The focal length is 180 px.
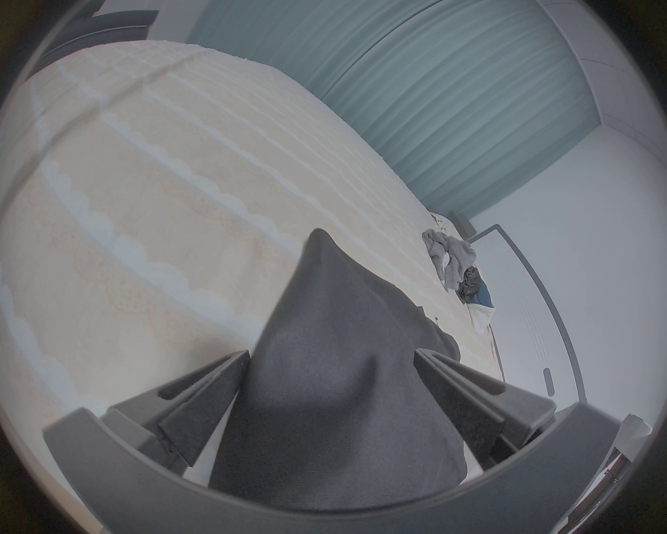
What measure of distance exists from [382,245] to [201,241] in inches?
9.53

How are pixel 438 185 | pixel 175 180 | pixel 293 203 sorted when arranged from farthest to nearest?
pixel 438 185, pixel 293 203, pixel 175 180

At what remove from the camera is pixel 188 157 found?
0.111 m

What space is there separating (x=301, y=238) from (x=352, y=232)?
90 millimetres

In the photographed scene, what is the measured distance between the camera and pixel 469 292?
57.5 cm

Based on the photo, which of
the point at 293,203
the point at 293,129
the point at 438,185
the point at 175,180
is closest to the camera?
the point at 175,180

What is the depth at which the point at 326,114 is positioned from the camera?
0.610 metres

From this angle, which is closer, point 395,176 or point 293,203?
point 293,203

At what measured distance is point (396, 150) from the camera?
1.217 m

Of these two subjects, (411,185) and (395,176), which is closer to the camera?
(395,176)

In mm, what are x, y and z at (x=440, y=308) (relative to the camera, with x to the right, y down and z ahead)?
(233, 89, 348)

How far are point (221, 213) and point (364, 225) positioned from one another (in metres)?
0.200

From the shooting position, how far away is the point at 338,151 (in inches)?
15.30

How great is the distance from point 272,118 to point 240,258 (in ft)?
0.976

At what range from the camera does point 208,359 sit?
0.072 metres

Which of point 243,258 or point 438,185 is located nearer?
point 243,258

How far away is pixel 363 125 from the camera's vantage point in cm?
112.6

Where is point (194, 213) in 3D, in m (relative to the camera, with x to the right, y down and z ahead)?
(-0.093, -0.036, 0.100)

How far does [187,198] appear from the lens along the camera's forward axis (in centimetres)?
10.0

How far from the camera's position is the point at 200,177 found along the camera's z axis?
0.113 meters

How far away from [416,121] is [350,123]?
503mm

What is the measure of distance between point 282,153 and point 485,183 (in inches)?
73.23

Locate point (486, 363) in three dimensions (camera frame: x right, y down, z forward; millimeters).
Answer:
(599, 372, 512)
